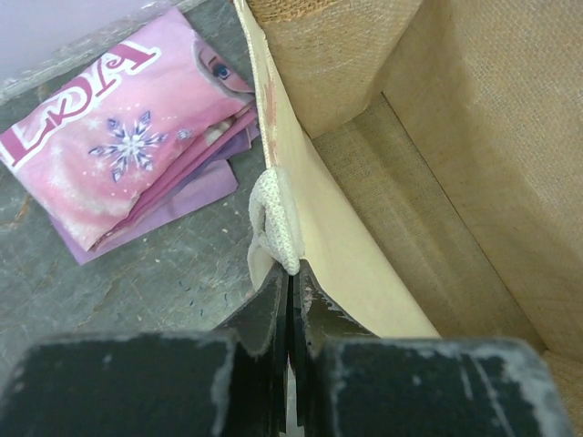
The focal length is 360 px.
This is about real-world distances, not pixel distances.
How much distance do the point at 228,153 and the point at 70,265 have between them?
19.1cm

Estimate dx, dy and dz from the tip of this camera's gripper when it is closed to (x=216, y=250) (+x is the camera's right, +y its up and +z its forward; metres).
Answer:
(-0.078, -0.014, 0.205)

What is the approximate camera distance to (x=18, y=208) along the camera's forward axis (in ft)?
1.15

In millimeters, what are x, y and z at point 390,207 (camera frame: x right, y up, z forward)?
(93, 11, 355)

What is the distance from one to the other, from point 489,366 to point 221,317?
339mm

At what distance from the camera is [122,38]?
14.01 inches

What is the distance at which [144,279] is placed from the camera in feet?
1.15

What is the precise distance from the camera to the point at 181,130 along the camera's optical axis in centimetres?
31.4

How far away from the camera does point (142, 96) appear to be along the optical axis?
327 millimetres

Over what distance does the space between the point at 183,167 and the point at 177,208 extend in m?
0.04

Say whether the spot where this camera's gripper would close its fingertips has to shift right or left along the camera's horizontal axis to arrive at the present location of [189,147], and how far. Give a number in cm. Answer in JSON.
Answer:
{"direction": "left", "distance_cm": 9.6}

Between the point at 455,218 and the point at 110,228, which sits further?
the point at 455,218

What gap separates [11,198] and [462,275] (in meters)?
0.46

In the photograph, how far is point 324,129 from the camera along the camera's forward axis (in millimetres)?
339

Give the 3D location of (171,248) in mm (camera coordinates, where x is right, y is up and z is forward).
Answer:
(-125, -31, 352)

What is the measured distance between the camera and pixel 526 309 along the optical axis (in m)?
0.34

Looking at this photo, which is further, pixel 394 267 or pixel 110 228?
pixel 394 267

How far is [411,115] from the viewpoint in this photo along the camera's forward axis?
1.065ft

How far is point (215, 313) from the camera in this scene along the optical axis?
34.9 cm

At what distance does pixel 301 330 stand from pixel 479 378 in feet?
0.18

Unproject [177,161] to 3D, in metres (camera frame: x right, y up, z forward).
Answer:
(-0.109, 0.051, 0.323)

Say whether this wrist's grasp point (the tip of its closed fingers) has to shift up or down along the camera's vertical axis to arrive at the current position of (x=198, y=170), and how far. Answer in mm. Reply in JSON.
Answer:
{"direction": "up", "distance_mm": 64}

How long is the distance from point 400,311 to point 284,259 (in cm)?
23.1

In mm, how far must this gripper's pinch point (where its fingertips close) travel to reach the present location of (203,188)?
225

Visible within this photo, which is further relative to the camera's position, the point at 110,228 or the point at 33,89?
the point at 33,89
